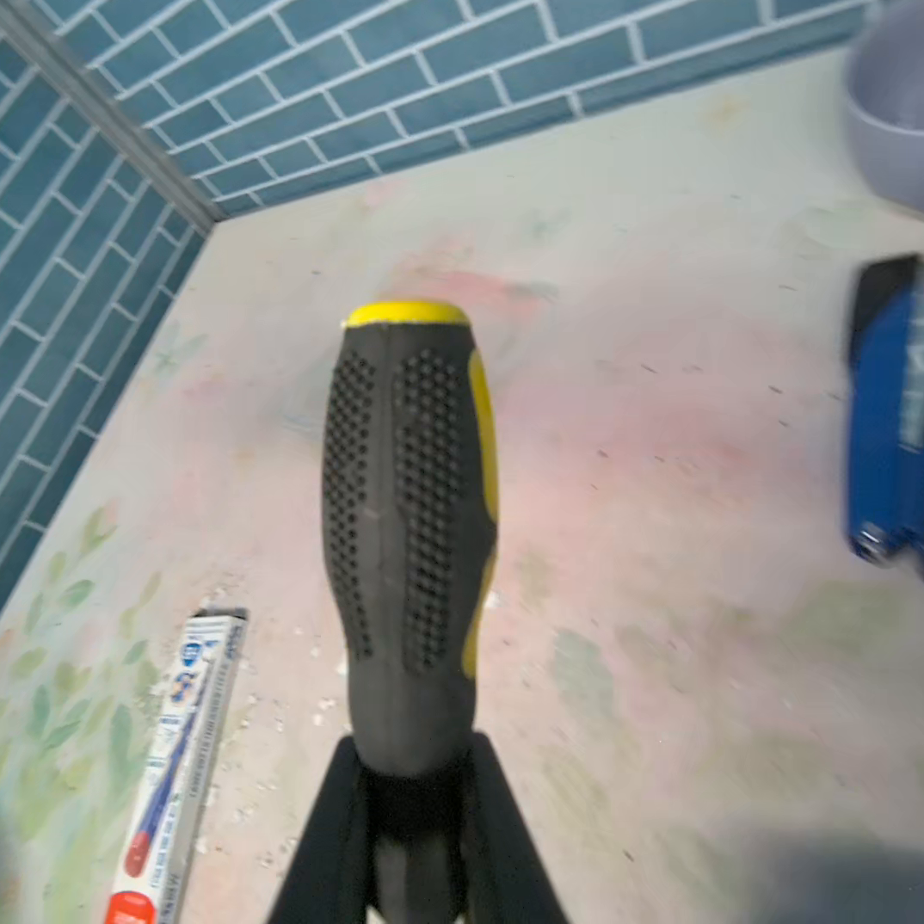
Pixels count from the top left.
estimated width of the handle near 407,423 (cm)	2
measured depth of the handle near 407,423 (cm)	7
